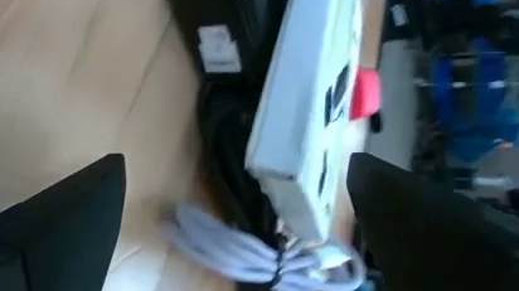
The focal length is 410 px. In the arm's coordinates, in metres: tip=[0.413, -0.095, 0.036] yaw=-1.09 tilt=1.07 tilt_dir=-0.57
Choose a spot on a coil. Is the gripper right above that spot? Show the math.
Coil: at (265, 256)
Spot straight below the gripper: (130, 168)
Offset right in the picture ≈ 0.048 m
Offset up in the picture ≈ -0.034 m
Picture right, in the arm's axes = (cos(yaw), sin(yaw)) = (cos(-1.09), sin(-1.09)) = (0.462, -0.887)
Picture up, in the arm's axes = (-sin(yaw), cos(yaw)) = (0.887, 0.462)
Move = offset right * picture right + offset up * picture up = 0.048 * (0.462, -0.887) + (-0.034) * (0.887, 0.462) = (-0.008, -0.058) m
Target = tip + move = (0.413, -0.095) + (-0.008, -0.058) = (0.405, -0.153) m
Distance to move = sqrt((-0.008)^2 + (-0.058)^2) = 0.059 m
Lined up (within 0.02 m)? 0.059 >= 0.02, so no
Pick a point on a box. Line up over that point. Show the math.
Box: at (310, 71)
Spot straight below the gripper: (130, 168)
Offset right in the picture ≈ 0.026 m
Offset up in the picture ≈ 0.030 m
Picture right, in the arm's axes = (cos(yaw), sin(yaw)) = (cos(-1.09), sin(-1.09)) = (0.462, -0.887)
Picture up, in the arm's axes = (-sin(yaw), cos(yaw)) = (0.887, 0.462)
Move = offset right * picture right + offset up * picture up = 0.026 * (0.462, -0.887) + 0.030 * (0.887, 0.462) = (0.039, -0.009) m
Target = tip + move = (0.413, -0.095) + (0.039, -0.009) = (0.452, -0.104) m
Distance to move = sqrt(0.039^2 + (-0.009)^2) = 0.040 m
Lined up to begin with (within 0.02 m)? 0.040 >= 0.02, so no
